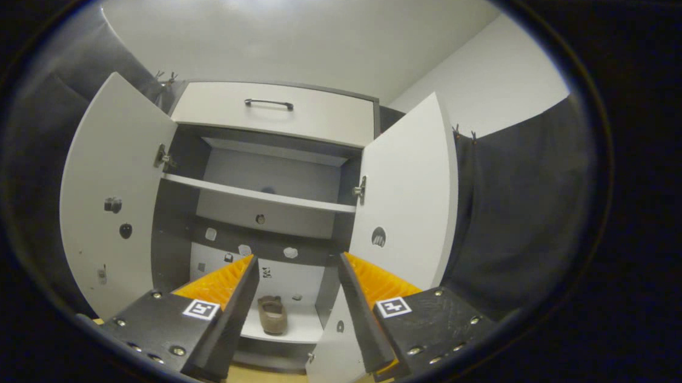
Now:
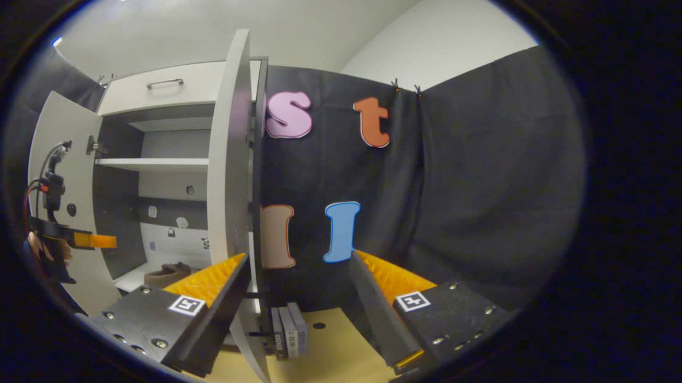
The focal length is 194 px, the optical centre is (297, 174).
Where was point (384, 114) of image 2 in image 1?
hidden
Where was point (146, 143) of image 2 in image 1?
[213, 160]
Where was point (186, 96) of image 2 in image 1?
[298, 127]
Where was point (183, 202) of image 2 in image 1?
[247, 230]
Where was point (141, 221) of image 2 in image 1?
[194, 241]
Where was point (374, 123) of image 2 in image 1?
hidden
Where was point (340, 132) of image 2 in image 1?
hidden
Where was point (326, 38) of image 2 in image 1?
[383, 70]
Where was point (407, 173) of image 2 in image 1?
[458, 219]
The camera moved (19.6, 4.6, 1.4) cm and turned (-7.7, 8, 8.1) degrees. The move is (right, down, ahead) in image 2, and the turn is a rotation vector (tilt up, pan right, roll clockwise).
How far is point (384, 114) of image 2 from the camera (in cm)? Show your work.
In image 1: hidden, so can't triangulate
Depth ≈ 81.8 cm
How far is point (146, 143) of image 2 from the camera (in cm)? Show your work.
In image 1: (213, 160)
Lens distortion: too large to triangulate
Depth ≈ 61.0 cm
